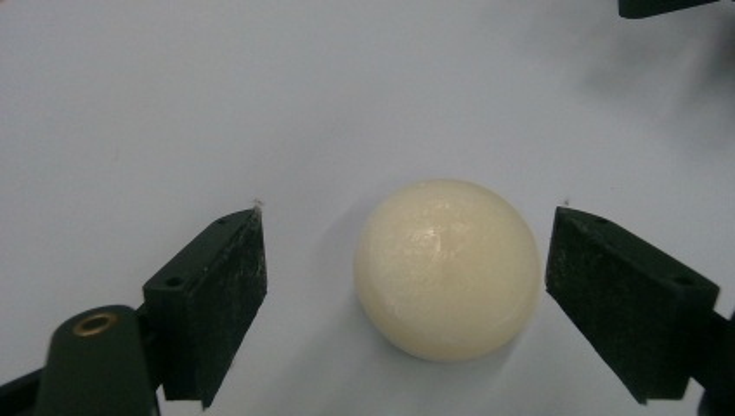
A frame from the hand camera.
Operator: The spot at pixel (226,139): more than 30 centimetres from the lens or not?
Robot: No
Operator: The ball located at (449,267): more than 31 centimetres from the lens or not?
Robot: No
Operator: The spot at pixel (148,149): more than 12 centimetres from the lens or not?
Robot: Yes
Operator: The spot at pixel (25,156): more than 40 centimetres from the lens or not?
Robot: No
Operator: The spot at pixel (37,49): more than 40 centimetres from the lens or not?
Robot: No
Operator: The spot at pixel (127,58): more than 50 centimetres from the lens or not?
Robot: No
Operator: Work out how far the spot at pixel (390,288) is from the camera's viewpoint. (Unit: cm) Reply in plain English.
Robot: Looking through the camera, the spot at pixel (390,288) is about 12.6 centimetres away.
